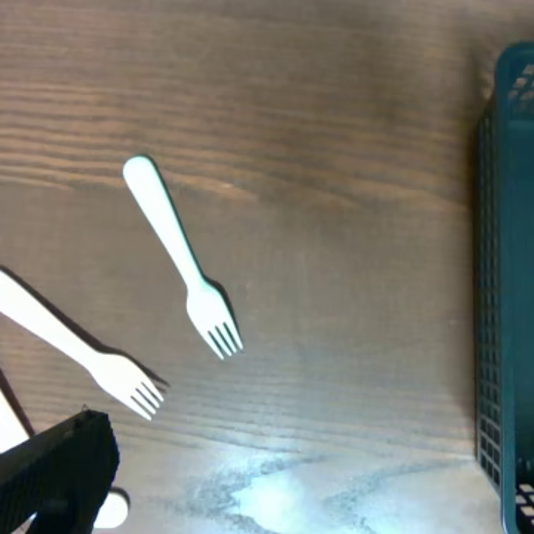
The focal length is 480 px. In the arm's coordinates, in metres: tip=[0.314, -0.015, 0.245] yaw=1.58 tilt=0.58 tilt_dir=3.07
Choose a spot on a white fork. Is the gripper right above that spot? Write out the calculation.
White fork: at (208, 310)
Going straight down, the gripper lands at: (311, 355)
Gap right in the picture ≈ -0.074 m
Gap up in the picture ≈ 0.032 m
Picture right, in the arm's axes = (cos(yaw), sin(yaw)) = (cos(1.58), sin(1.58)) = (-0.009, 1.000)
Picture up, in the arm's axes = (-sin(yaw), cos(yaw)) = (-1.000, -0.009)
Move = gap right × picture right + gap up × picture up = -0.074 × (-0.009, 1.000) + 0.032 × (-1.000, -0.009) = (-0.031, -0.074) m
Target = tip + move = (0.314, -0.015) + (-0.031, -0.074) = (0.283, -0.089) m
Length of the move = √((-0.031)² + (-0.074)²) = 0.080 m
Lined up (within 0.02 m)? 0.080 ≥ 0.02, so no
